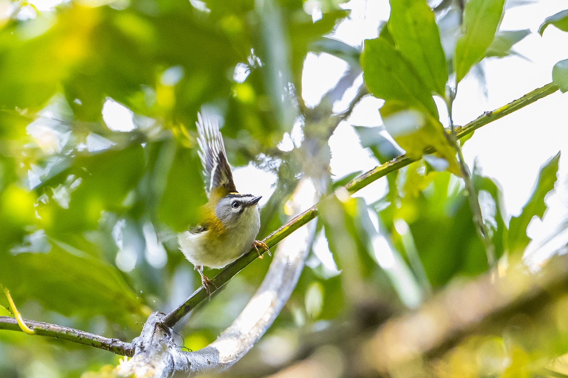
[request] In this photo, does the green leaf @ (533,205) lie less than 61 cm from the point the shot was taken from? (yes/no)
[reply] yes
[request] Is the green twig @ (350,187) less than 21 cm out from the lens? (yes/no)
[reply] no
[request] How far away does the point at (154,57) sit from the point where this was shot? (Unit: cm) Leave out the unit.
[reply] 45.0
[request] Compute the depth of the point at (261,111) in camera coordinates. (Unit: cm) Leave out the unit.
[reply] 49.7
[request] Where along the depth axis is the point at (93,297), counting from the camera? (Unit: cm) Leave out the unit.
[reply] 43.3
